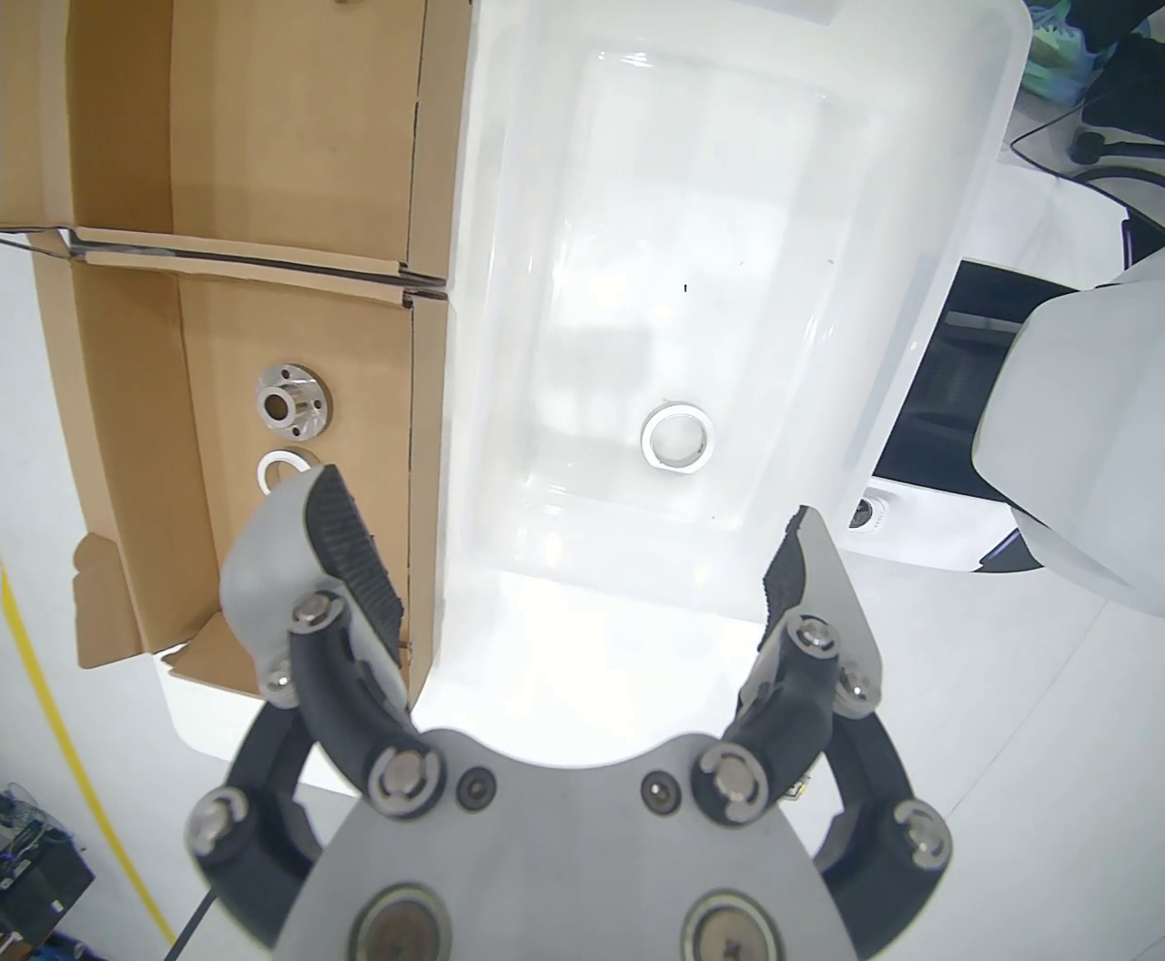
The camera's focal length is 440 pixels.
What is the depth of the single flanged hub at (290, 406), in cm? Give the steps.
Actual size: about 4.9 cm
Endpoints: (274, 431), (313, 373)
Size in pixels = sqrt((313 - 274)^2 + (431 - 373)^2) = 70 px
Depth = focal length * actual size / size in pixels = 440 * 4.9 / 70 = 30.8 cm
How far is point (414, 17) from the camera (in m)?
0.230
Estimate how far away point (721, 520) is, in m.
0.322
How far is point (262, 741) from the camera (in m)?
0.073
